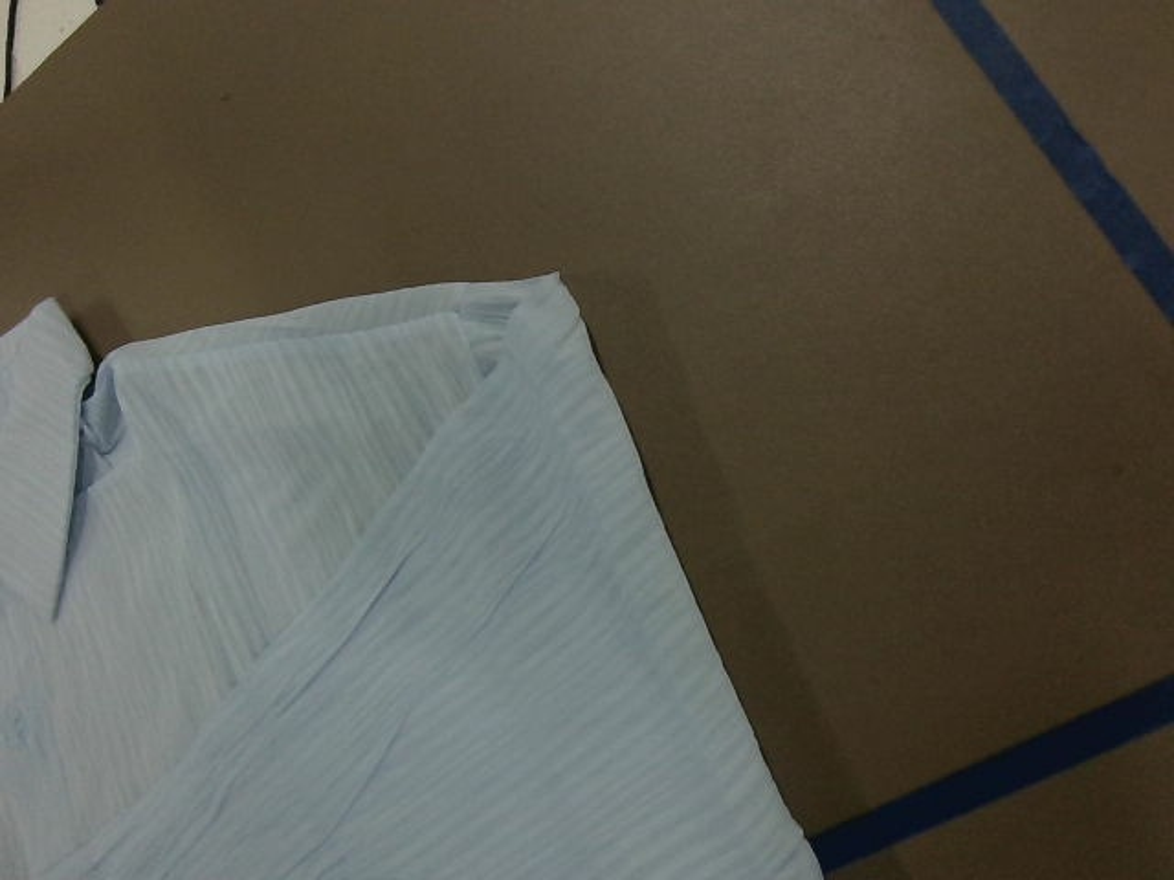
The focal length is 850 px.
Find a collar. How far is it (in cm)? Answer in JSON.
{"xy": [46, 365], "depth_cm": 33.9}
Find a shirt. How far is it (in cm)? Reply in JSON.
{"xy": [349, 609], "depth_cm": 28.1}
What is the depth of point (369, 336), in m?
0.288
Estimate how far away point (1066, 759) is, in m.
0.207
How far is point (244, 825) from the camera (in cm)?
28.7
